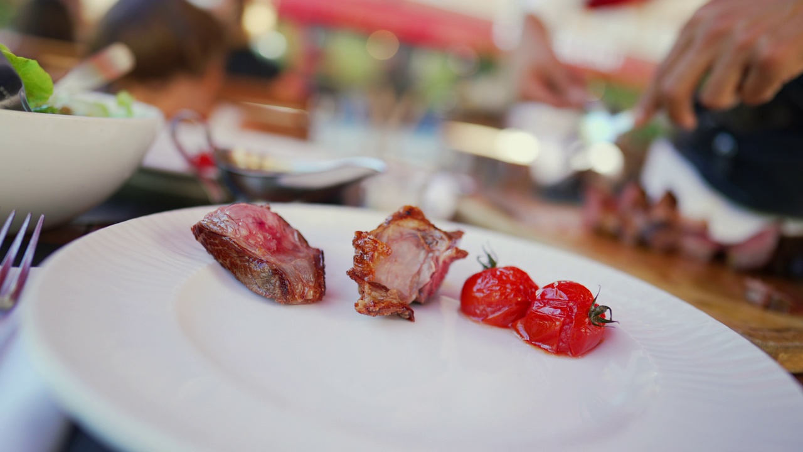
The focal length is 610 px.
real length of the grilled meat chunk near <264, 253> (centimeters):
4.5
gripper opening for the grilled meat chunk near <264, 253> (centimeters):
2.4
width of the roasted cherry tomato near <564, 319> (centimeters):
2.4
